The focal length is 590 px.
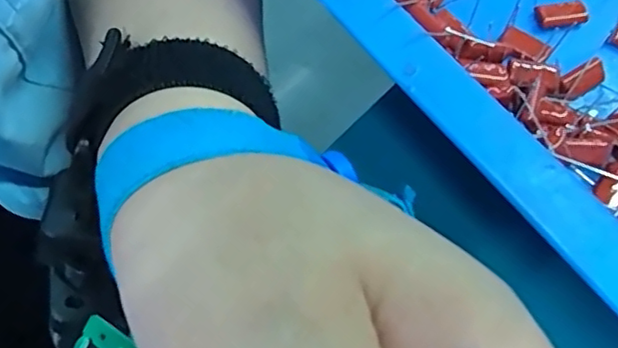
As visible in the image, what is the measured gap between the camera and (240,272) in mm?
98

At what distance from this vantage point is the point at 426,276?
4.02 inches

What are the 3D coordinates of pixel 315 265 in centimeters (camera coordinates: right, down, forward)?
(0.1, 1.5, 10.0)

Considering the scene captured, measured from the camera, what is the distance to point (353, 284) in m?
0.10

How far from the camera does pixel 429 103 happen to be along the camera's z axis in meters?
0.15

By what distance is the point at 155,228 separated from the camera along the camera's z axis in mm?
111

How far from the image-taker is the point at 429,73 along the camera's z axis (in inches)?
6.19

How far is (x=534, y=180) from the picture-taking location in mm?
149

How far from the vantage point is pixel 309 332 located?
0.311 feet

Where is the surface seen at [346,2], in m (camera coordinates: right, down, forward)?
(0.010, -0.048, 0.163)

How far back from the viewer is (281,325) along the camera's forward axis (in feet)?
0.31
